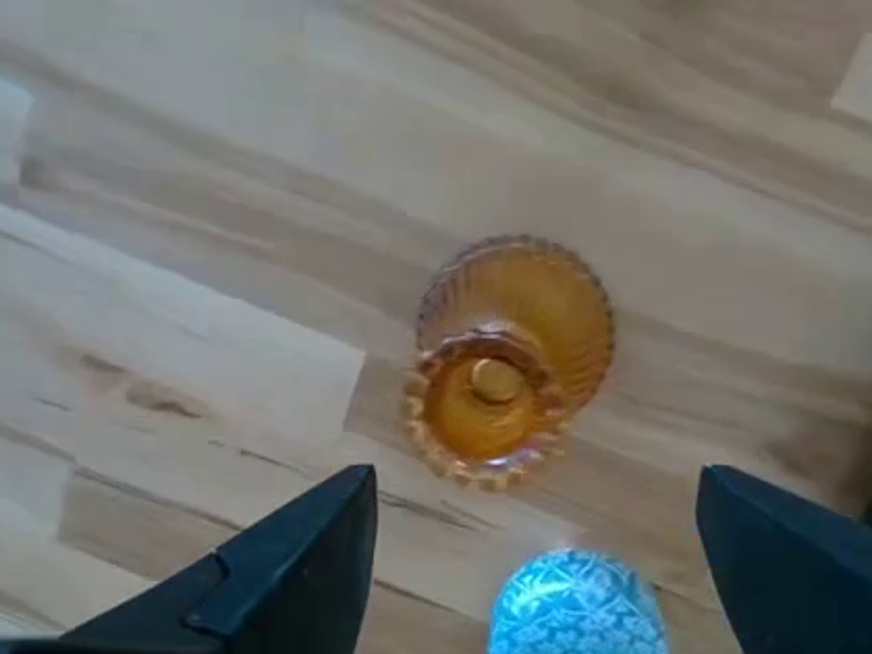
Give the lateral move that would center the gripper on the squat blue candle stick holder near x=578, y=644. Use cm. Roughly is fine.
Maybe 2 cm to the right.

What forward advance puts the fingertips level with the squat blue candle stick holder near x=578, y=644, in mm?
82 mm or so.

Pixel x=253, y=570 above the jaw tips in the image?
No.

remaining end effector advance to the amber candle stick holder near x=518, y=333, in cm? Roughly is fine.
5 cm from the fingertips.

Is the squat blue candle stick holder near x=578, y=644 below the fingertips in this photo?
Yes.

